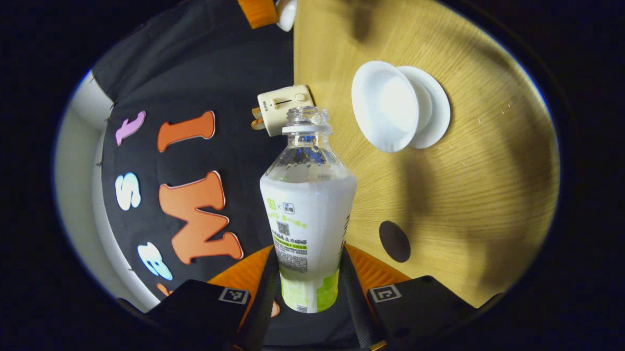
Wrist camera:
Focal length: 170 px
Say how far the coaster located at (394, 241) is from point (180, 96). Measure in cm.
It's about 100.7 centimetres.
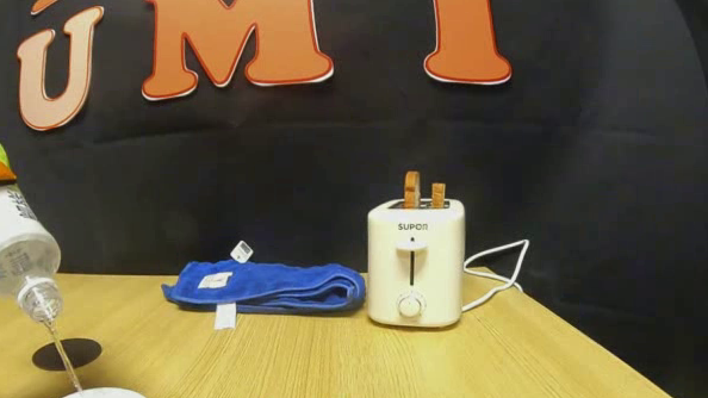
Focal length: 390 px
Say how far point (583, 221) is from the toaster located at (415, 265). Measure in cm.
It's about 38.9 centimetres.
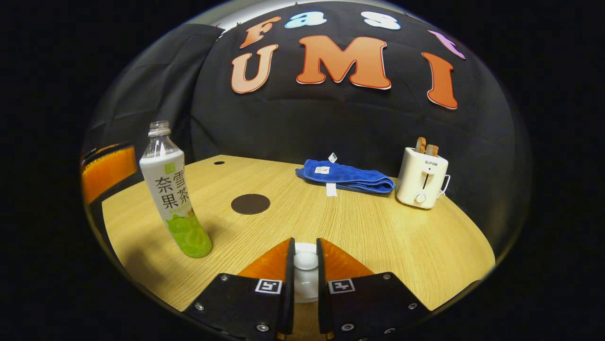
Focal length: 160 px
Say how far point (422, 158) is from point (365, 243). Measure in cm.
It's about 27.1 centimetres.
